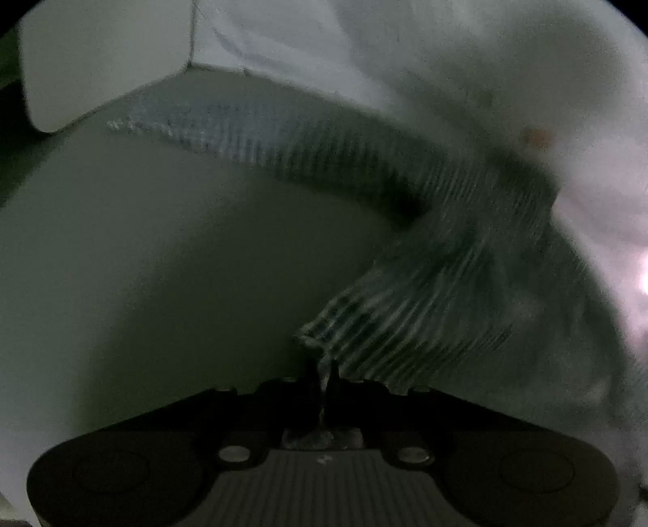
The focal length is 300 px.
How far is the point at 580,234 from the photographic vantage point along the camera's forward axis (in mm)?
372

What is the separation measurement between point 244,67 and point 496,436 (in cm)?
67.4

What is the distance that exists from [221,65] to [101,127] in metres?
0.307

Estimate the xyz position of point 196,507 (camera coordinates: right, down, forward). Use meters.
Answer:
(-0.023, 0.041, 0.039)

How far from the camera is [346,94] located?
456 millimetres

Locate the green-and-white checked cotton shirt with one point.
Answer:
(425, 307)

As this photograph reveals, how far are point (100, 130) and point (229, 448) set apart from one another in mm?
465

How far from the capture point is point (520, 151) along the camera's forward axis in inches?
14.69

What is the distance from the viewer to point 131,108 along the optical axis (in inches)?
13.08

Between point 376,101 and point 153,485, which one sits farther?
point 376,101

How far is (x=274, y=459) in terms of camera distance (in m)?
0.058

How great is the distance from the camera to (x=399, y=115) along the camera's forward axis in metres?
0.437

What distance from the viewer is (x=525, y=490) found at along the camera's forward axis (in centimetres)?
3.8

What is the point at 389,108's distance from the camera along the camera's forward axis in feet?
1.442

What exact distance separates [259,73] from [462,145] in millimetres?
414

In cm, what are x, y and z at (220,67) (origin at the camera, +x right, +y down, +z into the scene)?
(-22.1, -45.1, 48.2)

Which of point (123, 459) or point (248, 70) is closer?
point (123, 459)
